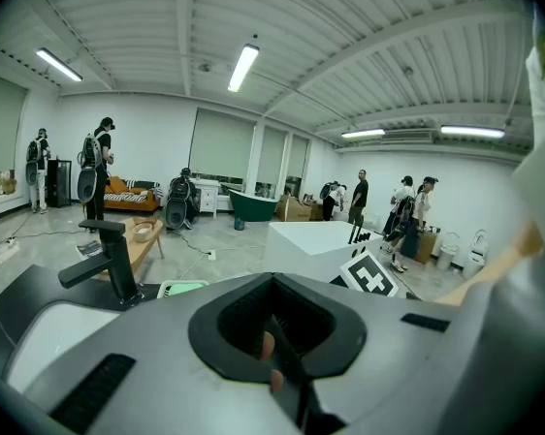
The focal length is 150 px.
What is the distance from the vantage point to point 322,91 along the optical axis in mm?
2050

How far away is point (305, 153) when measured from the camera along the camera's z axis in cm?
429.5

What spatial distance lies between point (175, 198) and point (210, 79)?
93.07 inches

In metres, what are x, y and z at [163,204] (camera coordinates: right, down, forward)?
(-2.574, -0.254, 2.966)

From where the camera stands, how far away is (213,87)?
88.27 inches

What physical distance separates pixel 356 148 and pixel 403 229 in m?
2.863

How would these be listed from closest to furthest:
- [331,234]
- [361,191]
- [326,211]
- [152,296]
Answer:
[152,296]
[331,234]
[361,191]
[326,211]

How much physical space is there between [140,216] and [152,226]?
5.722ft

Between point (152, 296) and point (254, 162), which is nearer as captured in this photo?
point (152, 296)

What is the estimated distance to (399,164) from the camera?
122.66 inches

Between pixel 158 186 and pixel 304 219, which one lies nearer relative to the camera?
pixel 158 186

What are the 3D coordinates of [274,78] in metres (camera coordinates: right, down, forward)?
(0.058, -2.394, 1.905)

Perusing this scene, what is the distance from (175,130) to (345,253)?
3917 millimetres

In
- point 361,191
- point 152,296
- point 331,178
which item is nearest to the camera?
point 152,296

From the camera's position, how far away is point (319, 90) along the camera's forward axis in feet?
6.711

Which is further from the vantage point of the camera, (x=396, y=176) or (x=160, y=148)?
(x=396, y=176)

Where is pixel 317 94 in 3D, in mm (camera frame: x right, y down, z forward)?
(884, -2328, 2179)

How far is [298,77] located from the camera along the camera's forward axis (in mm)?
1774

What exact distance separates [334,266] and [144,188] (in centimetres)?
369.2

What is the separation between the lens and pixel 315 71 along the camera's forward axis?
59.22 inches

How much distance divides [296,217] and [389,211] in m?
2.627

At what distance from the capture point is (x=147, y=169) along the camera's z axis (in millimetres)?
2565

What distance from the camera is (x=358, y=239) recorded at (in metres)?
1.408
